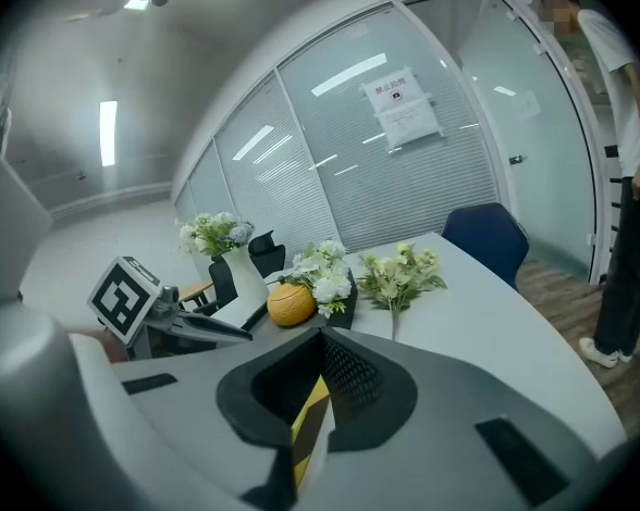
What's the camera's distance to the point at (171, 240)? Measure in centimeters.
276.8 cm
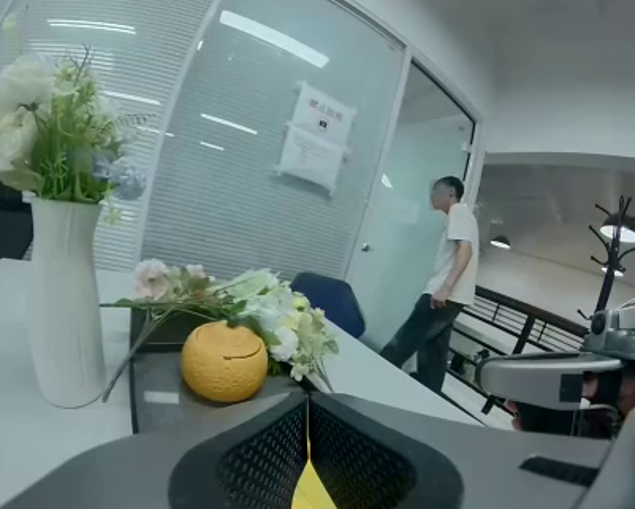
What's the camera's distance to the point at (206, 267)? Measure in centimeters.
104.2 cm
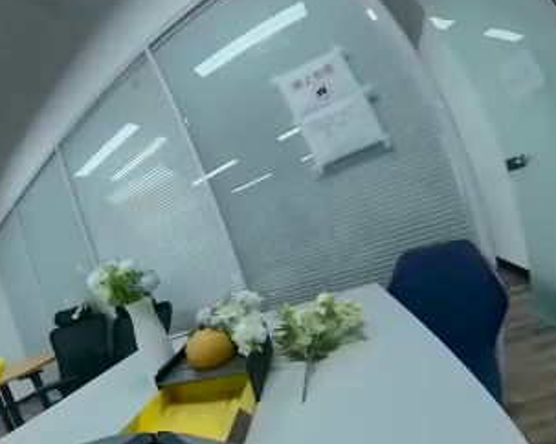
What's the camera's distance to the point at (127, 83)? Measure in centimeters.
164.6 cm
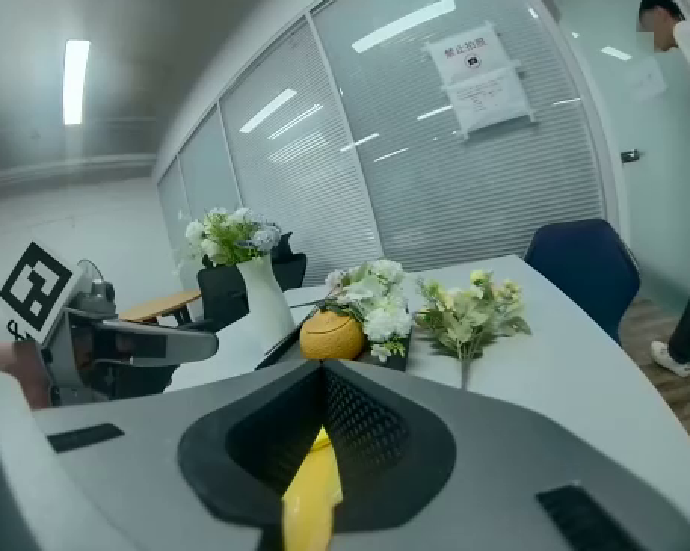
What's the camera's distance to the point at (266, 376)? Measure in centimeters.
9.0 cm
